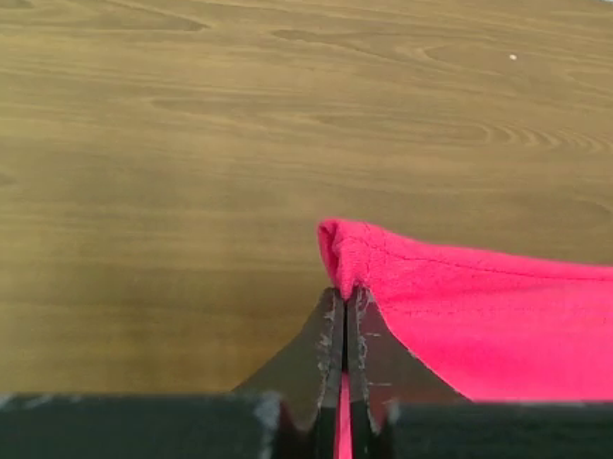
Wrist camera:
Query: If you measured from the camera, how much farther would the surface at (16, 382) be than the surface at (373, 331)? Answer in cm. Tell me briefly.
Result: Around 22.1cm deeper.
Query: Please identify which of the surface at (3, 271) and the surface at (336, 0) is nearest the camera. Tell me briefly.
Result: The surface at (3, 271).
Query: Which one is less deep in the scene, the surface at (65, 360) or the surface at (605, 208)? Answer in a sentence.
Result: It's the surface at (65, 360).
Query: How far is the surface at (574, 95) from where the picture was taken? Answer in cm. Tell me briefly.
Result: 50.7cm or so.
